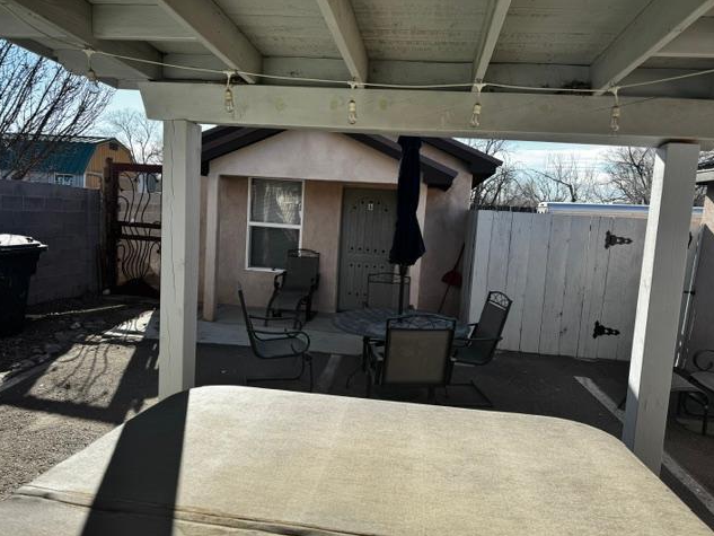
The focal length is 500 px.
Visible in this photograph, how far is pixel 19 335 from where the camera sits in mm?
6166

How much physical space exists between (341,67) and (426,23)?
0.81m

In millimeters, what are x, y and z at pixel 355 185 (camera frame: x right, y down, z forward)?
(-20, -1389, 8389)

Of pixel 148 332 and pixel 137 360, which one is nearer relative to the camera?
pixel 137 360

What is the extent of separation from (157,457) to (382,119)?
7.77 feet

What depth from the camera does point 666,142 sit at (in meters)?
3.28

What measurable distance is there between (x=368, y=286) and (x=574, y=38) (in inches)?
216

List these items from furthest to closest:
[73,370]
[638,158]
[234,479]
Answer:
[638,158], [73,370], [234,479]

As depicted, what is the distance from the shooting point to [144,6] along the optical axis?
9.12ft

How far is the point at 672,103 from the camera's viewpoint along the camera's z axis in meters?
3.13

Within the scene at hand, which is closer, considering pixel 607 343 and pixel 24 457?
pixel 24 457

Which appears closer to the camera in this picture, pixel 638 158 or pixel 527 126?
pixel 527 126

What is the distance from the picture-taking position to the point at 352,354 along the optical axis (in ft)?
21.1

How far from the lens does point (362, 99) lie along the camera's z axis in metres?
3.27

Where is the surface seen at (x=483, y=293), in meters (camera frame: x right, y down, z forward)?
(1.76, 0.36, 6.93)

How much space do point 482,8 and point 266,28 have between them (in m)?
1.23

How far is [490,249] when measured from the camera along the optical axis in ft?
22.5

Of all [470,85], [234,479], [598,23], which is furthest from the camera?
[470,85]

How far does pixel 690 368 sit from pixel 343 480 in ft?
19.0

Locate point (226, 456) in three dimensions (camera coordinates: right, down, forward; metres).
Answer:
(-0.54, 0.78, 2.06)

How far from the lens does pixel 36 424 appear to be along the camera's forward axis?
13.1 ft

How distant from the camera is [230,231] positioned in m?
8.62

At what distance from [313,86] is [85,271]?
7188 mm
